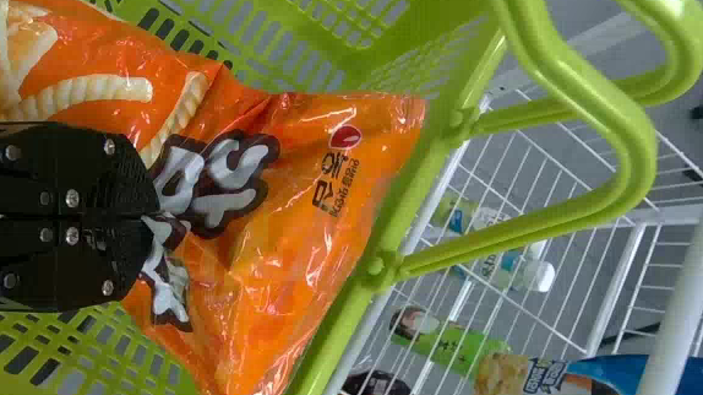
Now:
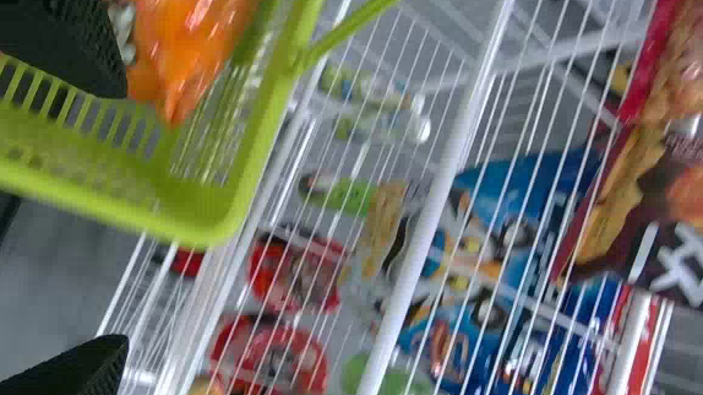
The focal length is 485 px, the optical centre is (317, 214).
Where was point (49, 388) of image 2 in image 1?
on the gripper
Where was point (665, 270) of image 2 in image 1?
out of view
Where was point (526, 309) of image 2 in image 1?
out of view
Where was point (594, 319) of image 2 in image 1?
out of view
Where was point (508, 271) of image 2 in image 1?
out of view
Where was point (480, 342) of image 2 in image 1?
out of view
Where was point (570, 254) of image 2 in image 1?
out of view
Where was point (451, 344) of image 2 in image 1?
out of view
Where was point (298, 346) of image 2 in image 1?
out of view
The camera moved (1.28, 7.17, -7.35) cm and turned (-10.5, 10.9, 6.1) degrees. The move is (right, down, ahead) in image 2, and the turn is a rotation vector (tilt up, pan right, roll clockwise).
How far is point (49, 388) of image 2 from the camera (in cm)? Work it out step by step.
Match in image 1: it moves with the camera, so can't triangulate
Depth by eye ≈ 12.5 cm
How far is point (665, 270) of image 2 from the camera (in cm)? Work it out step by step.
Match in image 1: out of view, so can't triangulate
Depth by eye ≈ 31.6 cm
